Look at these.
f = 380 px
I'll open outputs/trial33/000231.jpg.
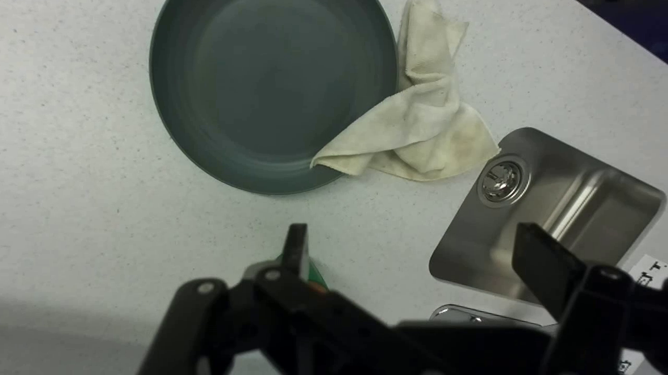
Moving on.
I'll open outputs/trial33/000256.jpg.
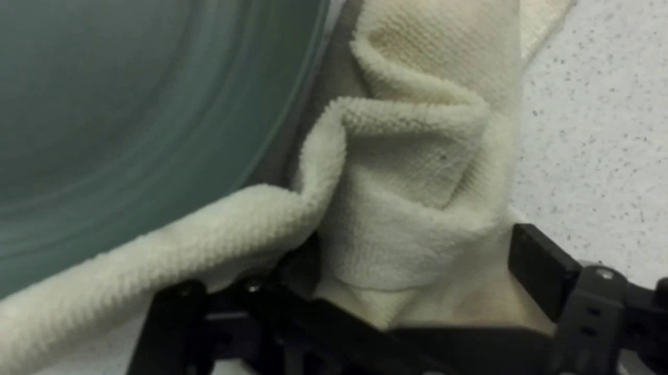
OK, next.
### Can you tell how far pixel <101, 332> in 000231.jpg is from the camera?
~19.9in.

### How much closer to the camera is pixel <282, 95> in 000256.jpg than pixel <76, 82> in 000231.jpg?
9.6in.

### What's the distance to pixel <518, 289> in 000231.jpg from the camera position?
~25.7in.

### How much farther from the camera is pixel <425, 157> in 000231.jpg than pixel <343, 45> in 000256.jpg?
14.7in.

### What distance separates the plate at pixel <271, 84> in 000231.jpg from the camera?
~16.4in.

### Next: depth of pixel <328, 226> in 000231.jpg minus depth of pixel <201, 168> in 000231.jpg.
~4.2in.

